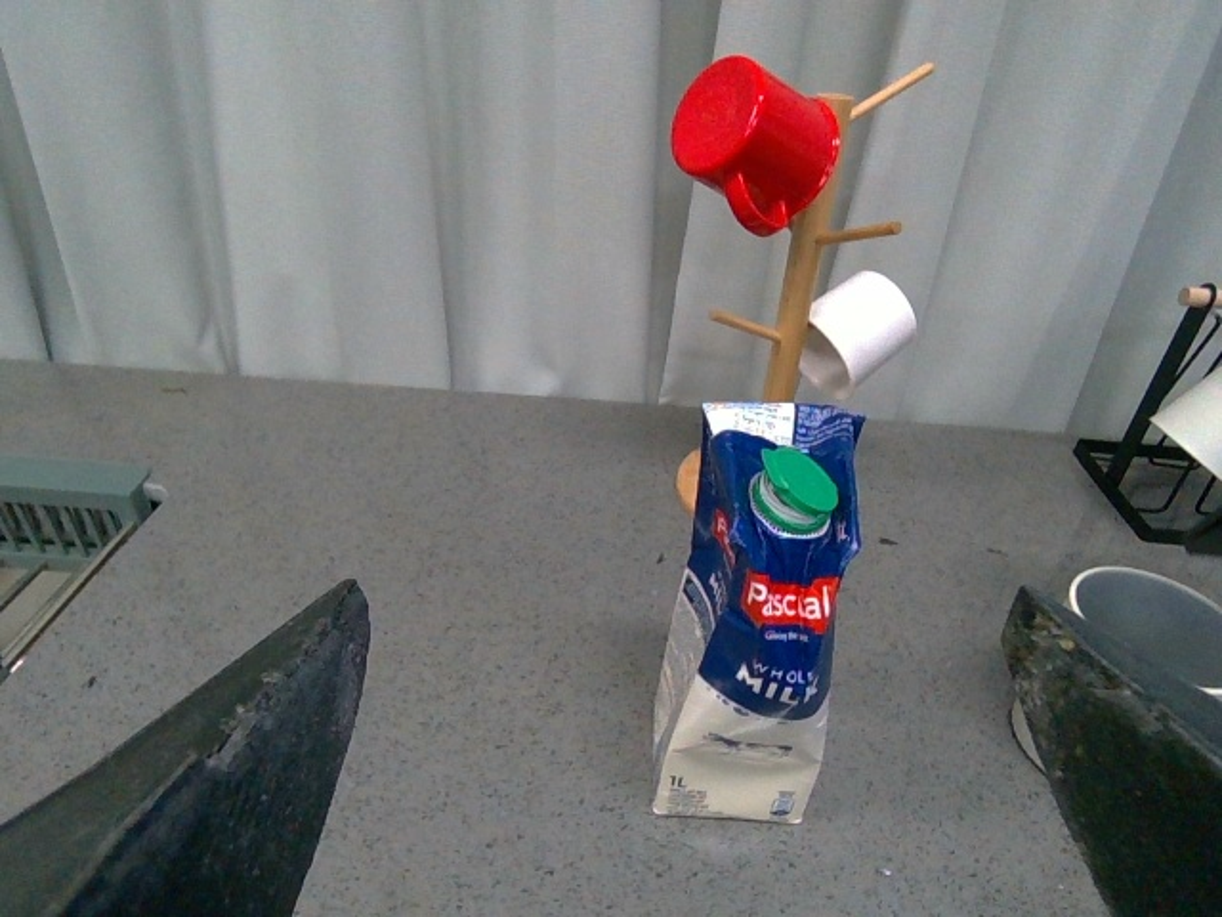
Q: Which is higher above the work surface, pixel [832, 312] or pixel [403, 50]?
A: pixel [403, 50]
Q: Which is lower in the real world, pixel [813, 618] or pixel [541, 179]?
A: pixel [813, 618]
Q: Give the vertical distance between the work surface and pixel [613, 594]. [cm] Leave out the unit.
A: 0
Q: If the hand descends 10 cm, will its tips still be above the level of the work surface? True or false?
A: True
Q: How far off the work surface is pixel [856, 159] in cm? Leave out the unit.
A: 23
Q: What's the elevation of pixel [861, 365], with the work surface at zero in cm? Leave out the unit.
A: 13
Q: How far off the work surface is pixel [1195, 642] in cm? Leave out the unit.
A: 8
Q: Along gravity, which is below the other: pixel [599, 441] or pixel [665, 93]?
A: pixel [599, 441]
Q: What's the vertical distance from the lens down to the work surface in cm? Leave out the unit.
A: 35
